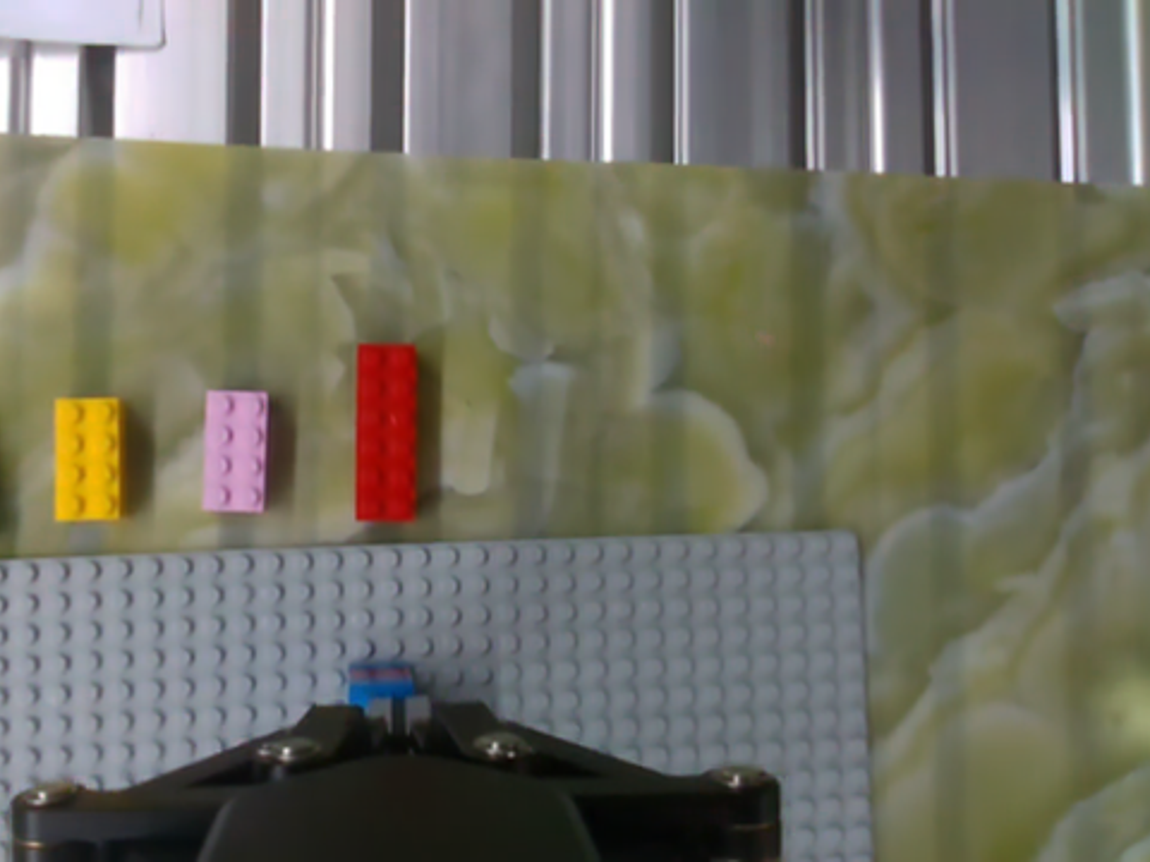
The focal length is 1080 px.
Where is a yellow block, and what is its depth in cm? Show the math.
Position in the image: (89, 417)
Opposite edges: (89, 401), (89, 520)
Size in the image = 520 - 401 = 119 px
Real size ≈ 3.1 cm
Distance from the camera = focal length × real size / size in the image = 1080 × 3.1 / 119 = 28.1 cm
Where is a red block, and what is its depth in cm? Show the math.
Position in the image: (389, 360)
Opposite edges: (386, 345), (386, 520)
Size in the image = 520 - 345 = 175 px
Real size ≈ 4.6 cm
Distance from the camera = focal length × real size / size in the image = 1080 × 4.6 / 175 = 28.4 cm
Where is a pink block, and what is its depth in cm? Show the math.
Position in the image: (233, 408)
Opposite edges: (234, 512), (237, 394)
Size in the image = √((237 - 234)² + (512 - 394)²) = 118 px
Real size ≈ 3.0 cm
Distance from the camera = focal length × real size / size in the image = 1080 × 3.0 / 118 = 27.5 cm
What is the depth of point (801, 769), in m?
0.295
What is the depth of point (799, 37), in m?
0.311
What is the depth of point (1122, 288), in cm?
31.2
